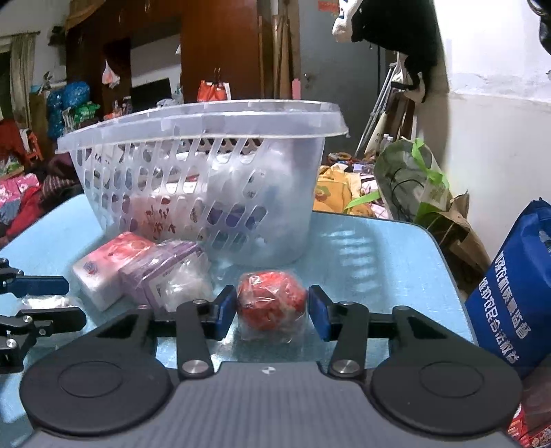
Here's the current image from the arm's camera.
Q: Is the spot at (263, 204) or is the spot at (432, 217) the farther one from the camera?
A: It's the spot at (432, 217).
Q: depth of the spot at (224, 344)
Answer in mm.
A: I'd say 154 mm.
Q: depth check: the spot at (195, 82) vs the spot at (236, 273), which is farther
A: The spot at (195, 82) is further.
Q: Depth of the spot at (212, 62) from the viewer in mm?
A: 1960 mm, roughly.
Q: From the spot at (263, 204), how far is the spot at (236, 273) in mm?
A: 68 mm or so.
Q: Please report the distance between the lens and the spot at (344, 81). Answer in mm.
A: I'd say 2140 mm.
Q: Between the spot at (432, 217) and the spot at (344, 81), how far is it in mm?
A: It comes to 2082 mm.
